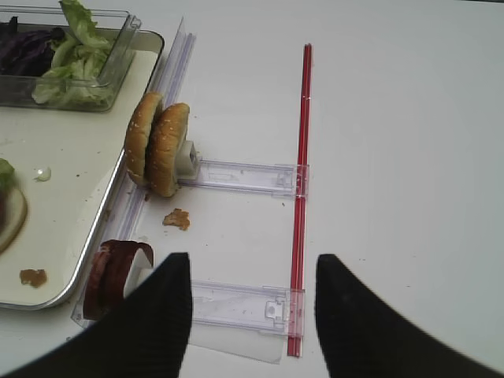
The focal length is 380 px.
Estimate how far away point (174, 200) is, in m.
0.387
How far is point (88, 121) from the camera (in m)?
0.446
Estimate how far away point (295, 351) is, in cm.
6.8
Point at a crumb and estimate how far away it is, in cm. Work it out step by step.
Position in the image: (177, 218)
Endpoints: (167, 215), (189, 221)
Span in the image = sqrt((189 - 167)^2 + (221 - 215)^2) = 23 px
Physical span ≈ 2.2 cm
Distance = focal length * physical span / span in the image = 380 * 2.2 / 23 = 36.3 cm
